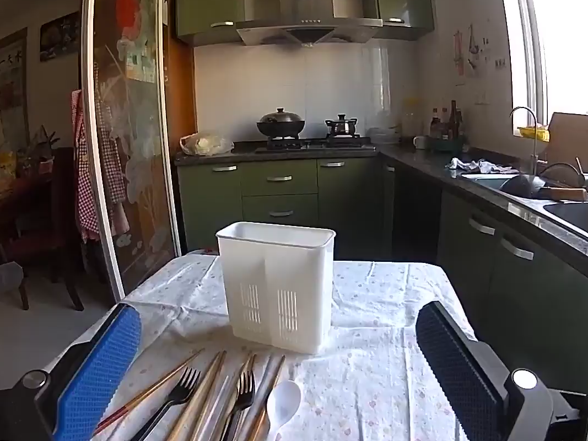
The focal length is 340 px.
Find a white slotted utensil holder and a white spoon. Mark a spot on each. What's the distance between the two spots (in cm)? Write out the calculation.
White slotted utensil holder: pixel (278, 286), depth ≈ 40.4 cm
White spoon: pixel (275, 430), depth ≈ 29.9 cm
Difference across the image ≈ 13.4 cm
Depth difference = 40.4 − 29.9 = 10.5 cm
Distance = √(difference across the image² + depth difference²) = √(13.4² + 10.5²) = 17.0 cm
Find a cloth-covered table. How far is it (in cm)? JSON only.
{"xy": [388, 402], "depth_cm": 32.1}
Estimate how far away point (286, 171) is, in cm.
203.3
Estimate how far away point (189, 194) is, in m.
2.103
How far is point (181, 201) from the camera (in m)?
2.120
